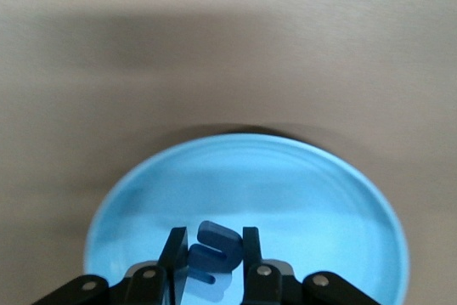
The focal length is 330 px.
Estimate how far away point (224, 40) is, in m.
0.183
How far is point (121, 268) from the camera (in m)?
0.215
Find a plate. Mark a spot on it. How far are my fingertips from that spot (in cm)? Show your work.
Where the fingertips would meet: at (214, 243), depth ≈ 16.4 cm
Plate: at (322, 217), depth ≈ 20.9 cm
Forward = object depth - fingertip depth = 20.9 - 16.4 = 4.5 cm
Right of the fingertips ≈ 6.6 cm
Down from the fingertips ≈ 0.0 cm
Straight-line distance = √(forward² + right² + down²) = √(4.5² + 6.6² + 0.0²) = 8.0 cm
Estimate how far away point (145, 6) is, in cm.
17.8
